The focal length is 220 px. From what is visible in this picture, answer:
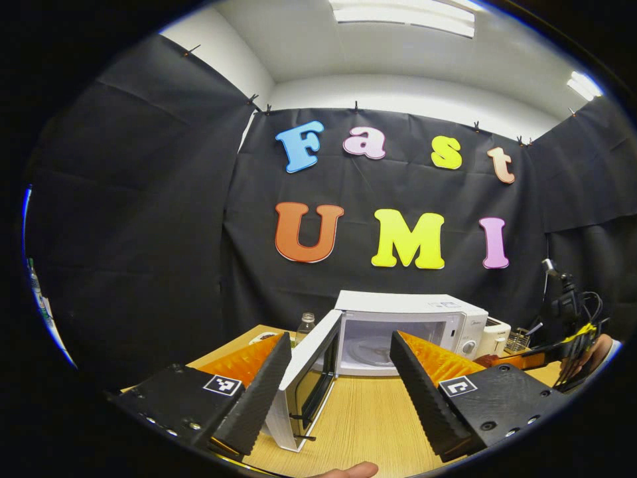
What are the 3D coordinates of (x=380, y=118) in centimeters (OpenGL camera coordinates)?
(33.3, 80.3, -101.2)

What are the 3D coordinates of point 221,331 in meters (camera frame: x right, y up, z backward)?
(-0.494, -0.508, -0.881)

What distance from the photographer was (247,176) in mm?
1013

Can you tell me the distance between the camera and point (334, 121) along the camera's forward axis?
3.443ft

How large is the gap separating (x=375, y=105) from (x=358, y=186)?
70.6cm

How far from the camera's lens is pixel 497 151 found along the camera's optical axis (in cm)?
85.4

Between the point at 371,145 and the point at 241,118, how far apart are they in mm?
754

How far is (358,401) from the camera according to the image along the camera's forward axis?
1.119 feet

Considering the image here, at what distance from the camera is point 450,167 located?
3.020 feet

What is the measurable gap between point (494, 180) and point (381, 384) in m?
1.227

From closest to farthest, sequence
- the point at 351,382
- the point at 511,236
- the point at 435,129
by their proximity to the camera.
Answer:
1. the point at 351,382
2. the point at 511,236
3. the point at 435,129

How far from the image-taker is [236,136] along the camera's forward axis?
962 mm

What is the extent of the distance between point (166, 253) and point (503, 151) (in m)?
1.904

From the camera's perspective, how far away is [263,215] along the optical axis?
97.1 cm

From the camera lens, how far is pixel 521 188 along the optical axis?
76.2 centimetres

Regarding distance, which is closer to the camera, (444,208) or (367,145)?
(444,208)

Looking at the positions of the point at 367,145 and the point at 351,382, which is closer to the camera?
the point at 351,382

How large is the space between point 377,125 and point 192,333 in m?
1.520

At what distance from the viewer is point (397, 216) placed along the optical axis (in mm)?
919

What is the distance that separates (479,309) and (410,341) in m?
0.476

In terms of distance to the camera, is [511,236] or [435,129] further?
[435,129]

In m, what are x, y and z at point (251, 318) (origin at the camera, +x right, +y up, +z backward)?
(-0.336, -0.431, -0.924)

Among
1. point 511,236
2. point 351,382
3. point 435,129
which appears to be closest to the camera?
point 351,382
